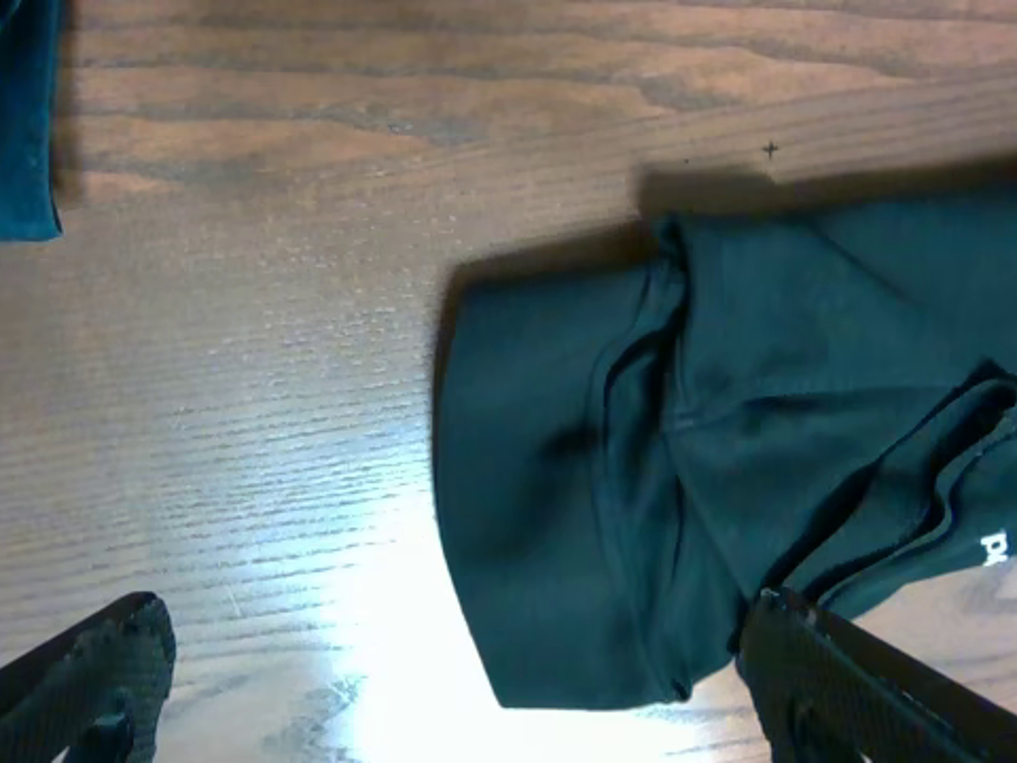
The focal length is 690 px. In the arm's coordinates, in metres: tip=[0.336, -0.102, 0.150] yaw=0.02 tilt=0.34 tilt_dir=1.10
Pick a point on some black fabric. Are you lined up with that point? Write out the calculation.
Black fabric: pixel (806, 410)
Going straight down, the gripper lands at: (385, 403)
Offset right in the picture ≈ 0.159 m
Offset up in the picture ≈ -0.002 m
Picture right, in the arm's axes = (cos(yaw), sin(yaw)) = (cos(0.02), sin(0.02)) = (1.000, 0.020)
Picture up, in the arm's axes = (-sin(yaw), cos(yaw)) = (-0.020, 1.000)
Move = offset right × picture right + offset up × picture up = 0.159 × (1.000, 0.020) + (-0.002) × (-0.020, 1.000) = (0.159, 0.001) m
Goal = tip + move = (0.336, -0.102) + (0.159, 0.001) = (0.495, -0.101) m
Distance to move = √(0.159² + 0.001²) = 0.159 m
Lined up (within 0.02 m)? 0.159 ≥ 0.02, so no
